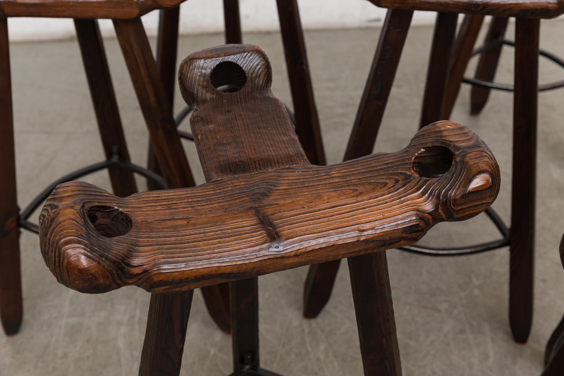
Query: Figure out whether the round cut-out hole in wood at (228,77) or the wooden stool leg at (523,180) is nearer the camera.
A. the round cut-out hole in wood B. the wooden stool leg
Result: A.
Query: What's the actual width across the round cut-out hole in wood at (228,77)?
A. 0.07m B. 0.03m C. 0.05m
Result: C.
